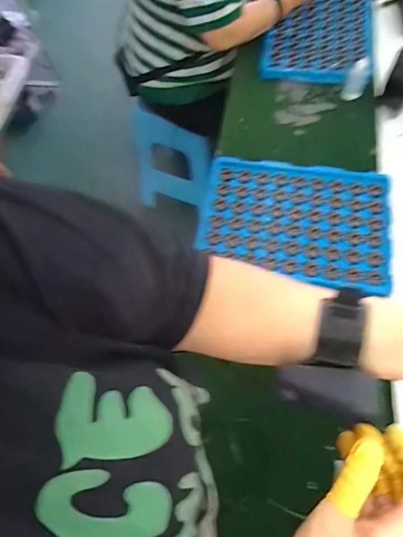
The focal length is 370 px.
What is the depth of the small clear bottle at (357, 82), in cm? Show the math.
Edges: (366, 57), (347, 101)
Physical size ≈ 11.1 cm
Apparent size = √((366 − 347)² + (101 − 57)²) = 48 px
Depth = focal length × physical size ÷ apparent size = 370 × 11.1 ÷ 48 = 85.6 cm
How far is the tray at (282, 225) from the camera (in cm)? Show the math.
Edges: (204, 203), (390, 238)
Physical size ≈ 37.9 cm
Apparent size = √((390 − 204)² + (238 − 203)²) = 189 px
Depth = focal length × physical size ÷ apparent size = 370 × 37.9 ÷ 189 = 74.2 cm
